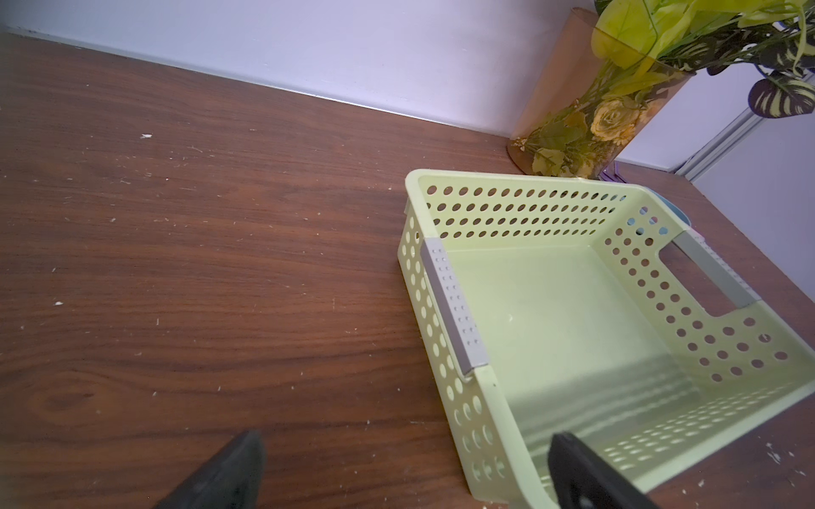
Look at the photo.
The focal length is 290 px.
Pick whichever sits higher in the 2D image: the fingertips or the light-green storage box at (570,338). the light-green storage box at (570,338)
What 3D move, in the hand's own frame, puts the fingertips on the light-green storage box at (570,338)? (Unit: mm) right by 157 millimeters; down by 88 millimeters; forward by 159 millimeters
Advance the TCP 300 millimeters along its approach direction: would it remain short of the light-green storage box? no
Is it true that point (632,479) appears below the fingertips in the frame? yes
